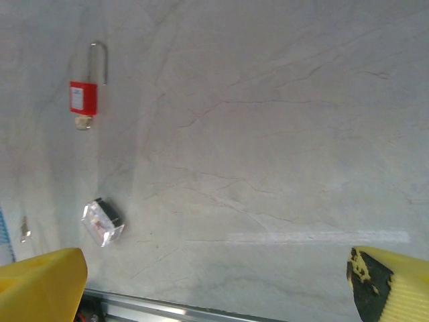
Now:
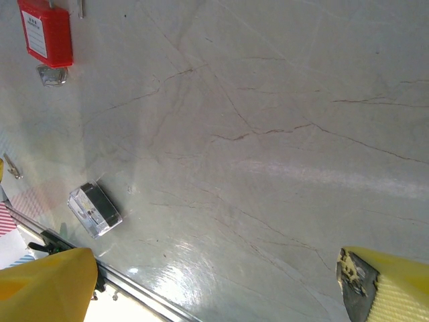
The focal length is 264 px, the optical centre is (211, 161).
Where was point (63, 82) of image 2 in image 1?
[88, 127]
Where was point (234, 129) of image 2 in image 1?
[188, 119]
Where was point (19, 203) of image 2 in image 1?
hidden
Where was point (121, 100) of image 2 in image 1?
[125, 126]
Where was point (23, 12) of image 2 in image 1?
[71, 88]
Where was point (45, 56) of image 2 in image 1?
[81, 109]
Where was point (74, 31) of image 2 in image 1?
[99, 94]
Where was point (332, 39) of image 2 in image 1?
[219, 60]
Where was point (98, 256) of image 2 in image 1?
[101, 285]
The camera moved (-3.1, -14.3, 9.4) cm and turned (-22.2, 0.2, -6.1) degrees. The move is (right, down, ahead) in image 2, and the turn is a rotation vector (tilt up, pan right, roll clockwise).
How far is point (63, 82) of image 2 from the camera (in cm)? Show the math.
Same point in image 1: (88, 127)
Lens distortion: small
Without the rotation = (88, 127) rotated by (22.2, -0.2, 6.1) degrees = (79, -5)
Shift in y = -5 - 82 = -87 px
Pixels from centre = -5 - 161 = -166 px
Depth = (focal length * move down - pixels from centre * move ahead) / shift = (264 * (-14.3) - (-166) * 9.4) / (-87) = (-3775.2 - (-1560.4)) / (-87) = -2214.8 / (-87) = 25.5 cm
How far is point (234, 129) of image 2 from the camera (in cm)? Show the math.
Same point in image 1: (188, 119)
Lens distortion: small
Without the rotation = (188, 119) rotated by (22.2, -0.2, 6.1) degrees = (195, -2)
Shift in y = -2 - 129 = -131 px
Pixels from centre = -2 - 161 = -163 px
Depth = (focal length * move down - pixels from centre * move ahead) / shift = (264 * (-14.3) - (-163) * 9.4) / (-131) = (-3775.2 - (-1532.2)) / (-131) = -2243 / (-131) = 17.1 cm
